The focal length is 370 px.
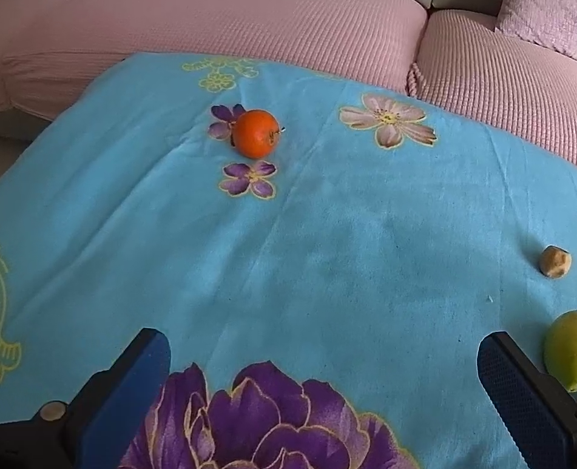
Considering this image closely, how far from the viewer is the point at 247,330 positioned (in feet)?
0.623

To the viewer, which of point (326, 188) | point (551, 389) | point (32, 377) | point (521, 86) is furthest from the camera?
point (521, 86)

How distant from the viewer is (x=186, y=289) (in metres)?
0.201

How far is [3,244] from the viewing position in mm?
199

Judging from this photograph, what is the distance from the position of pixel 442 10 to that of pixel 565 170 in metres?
0.641

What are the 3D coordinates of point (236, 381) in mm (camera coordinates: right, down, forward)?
(-26, 72, 172)

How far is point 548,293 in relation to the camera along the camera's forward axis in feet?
0.696

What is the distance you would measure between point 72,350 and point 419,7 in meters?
0.904

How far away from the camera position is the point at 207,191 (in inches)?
9.70

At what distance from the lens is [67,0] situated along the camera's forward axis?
1.854 feet

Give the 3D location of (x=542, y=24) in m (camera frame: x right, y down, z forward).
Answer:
(0.469, -0.397, 0.497)

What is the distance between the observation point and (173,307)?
193 millimetres

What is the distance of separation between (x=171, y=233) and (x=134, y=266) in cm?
3.1

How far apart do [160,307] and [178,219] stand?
62 mm

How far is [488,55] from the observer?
1.508 ft

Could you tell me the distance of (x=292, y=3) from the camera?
50.3 centimetres

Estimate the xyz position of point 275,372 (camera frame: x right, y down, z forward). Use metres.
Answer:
(-0.007, 0.069, 0.176)

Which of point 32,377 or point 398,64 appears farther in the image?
point 398,64

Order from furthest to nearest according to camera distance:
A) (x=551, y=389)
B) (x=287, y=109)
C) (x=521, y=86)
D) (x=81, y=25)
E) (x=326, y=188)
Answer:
(x=81, y=25) → (x=521, y=86) → (x=287, y=109) → (x=326, y=188) → (x=551, y=389)

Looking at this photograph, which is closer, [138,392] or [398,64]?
[138,392]

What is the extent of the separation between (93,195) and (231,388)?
16.1 centimetres

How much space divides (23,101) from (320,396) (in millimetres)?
750

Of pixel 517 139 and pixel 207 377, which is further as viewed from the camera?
pixel 517 139
